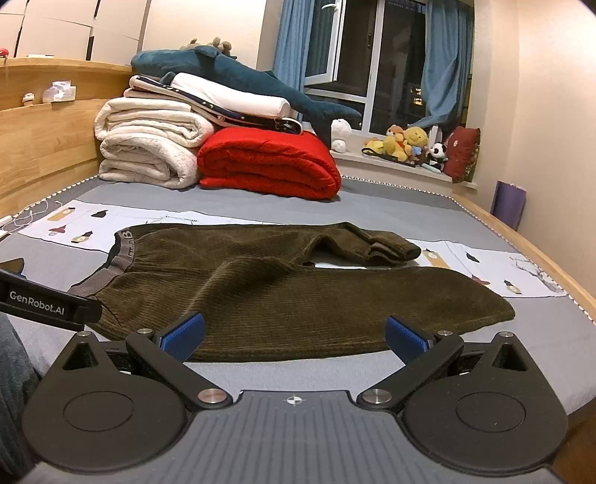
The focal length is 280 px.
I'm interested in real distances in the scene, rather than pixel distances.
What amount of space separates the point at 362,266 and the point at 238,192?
0.661 metres

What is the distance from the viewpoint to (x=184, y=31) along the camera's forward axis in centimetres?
123.5

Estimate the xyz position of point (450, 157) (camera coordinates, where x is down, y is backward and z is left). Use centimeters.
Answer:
(-62.1, -159.7, -104.0)

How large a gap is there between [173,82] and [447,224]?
4.646 feet

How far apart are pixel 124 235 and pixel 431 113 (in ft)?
7.010

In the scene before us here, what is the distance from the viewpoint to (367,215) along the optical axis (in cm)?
105.7

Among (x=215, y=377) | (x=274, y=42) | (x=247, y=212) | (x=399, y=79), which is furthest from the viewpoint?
(x=399, y=79)

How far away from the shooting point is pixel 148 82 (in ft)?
3.208

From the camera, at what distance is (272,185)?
1.121 m

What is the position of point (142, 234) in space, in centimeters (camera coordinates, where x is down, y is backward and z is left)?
(-4.0, -63.8, 39.2)

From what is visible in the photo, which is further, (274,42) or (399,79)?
(399,79)

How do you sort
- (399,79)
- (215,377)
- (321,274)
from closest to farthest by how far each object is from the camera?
(215,377) < (321,274) < (399,79)

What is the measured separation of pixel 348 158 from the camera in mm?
1580

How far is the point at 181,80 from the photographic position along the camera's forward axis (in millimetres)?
1053

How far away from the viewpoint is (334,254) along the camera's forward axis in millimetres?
691

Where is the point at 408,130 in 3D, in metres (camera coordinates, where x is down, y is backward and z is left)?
(-0.816, -1.668, -0.762)

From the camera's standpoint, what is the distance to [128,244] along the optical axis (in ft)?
1.905

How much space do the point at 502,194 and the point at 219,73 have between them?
1687 mm

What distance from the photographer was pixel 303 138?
3.714 ft

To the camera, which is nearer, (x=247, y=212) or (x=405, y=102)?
(x=247, y=212)

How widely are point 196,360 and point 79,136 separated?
124.6cm

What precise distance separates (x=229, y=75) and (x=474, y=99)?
1628mm

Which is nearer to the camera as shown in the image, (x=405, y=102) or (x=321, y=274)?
(x=321, y=274)
